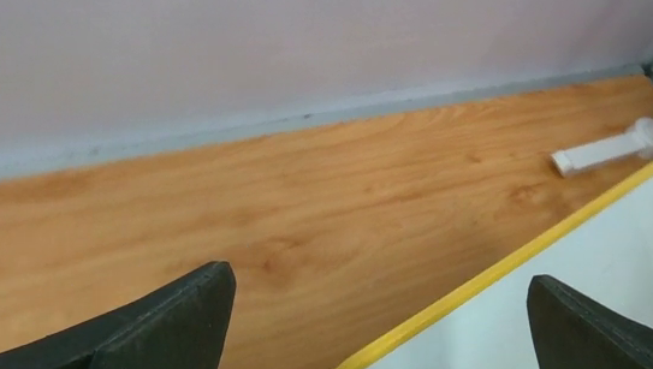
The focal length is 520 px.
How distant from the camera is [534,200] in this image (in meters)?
0.596

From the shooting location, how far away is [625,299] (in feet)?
1.064

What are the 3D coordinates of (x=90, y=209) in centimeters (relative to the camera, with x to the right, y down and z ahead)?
(-21.3, 2.4, 49.5)

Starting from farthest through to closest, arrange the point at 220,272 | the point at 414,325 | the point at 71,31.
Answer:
the point at 71,31 → the point at 414,325 → the point at 220,272

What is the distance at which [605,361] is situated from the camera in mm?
89

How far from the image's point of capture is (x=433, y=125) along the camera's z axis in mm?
638

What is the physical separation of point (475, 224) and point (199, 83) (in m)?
0.322

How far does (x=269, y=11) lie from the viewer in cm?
49.1

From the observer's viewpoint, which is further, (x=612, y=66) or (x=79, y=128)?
(x=612, y=66)

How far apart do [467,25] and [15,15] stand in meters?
0.444

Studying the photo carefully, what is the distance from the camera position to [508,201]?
587 mm

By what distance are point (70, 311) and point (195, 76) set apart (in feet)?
0.778

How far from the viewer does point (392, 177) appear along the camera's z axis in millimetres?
578

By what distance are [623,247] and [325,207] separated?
30.0 centimetres

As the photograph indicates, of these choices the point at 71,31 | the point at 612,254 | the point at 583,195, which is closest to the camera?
the point at 612,254

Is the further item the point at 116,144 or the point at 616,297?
the point at 116,144

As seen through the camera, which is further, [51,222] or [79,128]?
[79,128]

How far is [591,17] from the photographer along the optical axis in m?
0.680

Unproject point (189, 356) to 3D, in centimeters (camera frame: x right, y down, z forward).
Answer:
(-3.1, 3.9, 11.9)

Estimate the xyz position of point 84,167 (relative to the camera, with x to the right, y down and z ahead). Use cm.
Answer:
(-22.8, -1.5, 52.1)

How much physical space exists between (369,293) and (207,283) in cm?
37.5

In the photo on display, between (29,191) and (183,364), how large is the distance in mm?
448

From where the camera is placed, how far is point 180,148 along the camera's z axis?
55.6 cm
